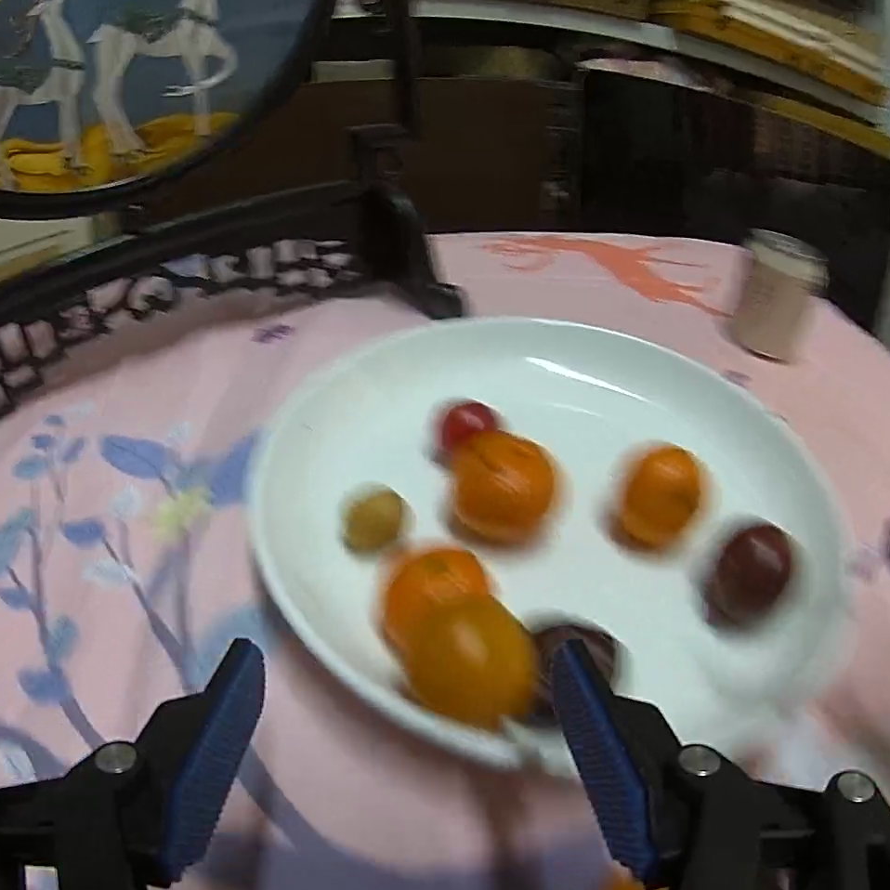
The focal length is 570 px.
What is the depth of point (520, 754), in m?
0.136
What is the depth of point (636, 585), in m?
0.213
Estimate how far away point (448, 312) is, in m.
0.377
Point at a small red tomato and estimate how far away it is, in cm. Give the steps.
Pixel: (464, 420)
Endpoints: (437, 439), (490, 408)
Span in the image = sqrt((490 - 437)^2 + (439 - 408)^2) = 61 px
Physical span ≈ 2.7 cm
Depth = focal length * physical span / span in the image = 570 * 2.7 / 61 = 25.2 cm
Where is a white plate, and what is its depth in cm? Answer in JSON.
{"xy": [593, 395], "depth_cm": 30.0}
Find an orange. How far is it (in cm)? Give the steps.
Pixel: (500, 475)
Endpoints: (503, 431), (503, 543)
Span in the image = 543 - 431 = 112 px
Physical span ≈ 4.4 cm
Depth = focal length * physical span / span in the image = 570 * 4.4 / 112 = 22.4 cm
